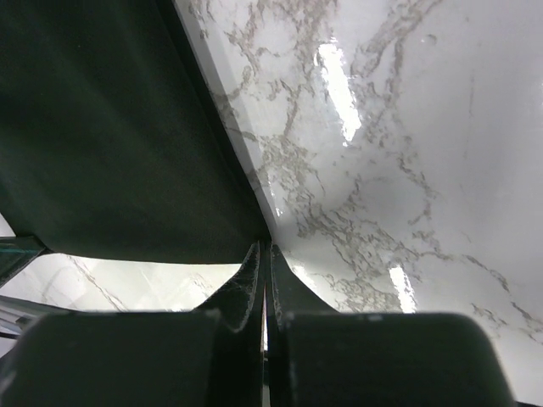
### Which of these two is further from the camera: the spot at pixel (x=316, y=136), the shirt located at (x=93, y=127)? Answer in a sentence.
It's the shirt located at (x=93, y=127).

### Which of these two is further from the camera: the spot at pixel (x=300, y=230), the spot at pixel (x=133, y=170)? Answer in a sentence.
It's the spot at pixel (x=133, y=170).

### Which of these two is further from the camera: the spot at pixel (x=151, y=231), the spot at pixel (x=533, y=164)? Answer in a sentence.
It's the spot at pixel (x=151, y=231).

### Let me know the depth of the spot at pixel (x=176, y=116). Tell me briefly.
131 millimetres from the camera.

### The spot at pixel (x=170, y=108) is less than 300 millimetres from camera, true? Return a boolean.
True

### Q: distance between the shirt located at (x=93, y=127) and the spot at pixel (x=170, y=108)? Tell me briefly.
Somewhere around 58 millimetres.

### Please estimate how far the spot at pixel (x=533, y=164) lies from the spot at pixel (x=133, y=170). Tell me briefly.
approx 158 millimetres

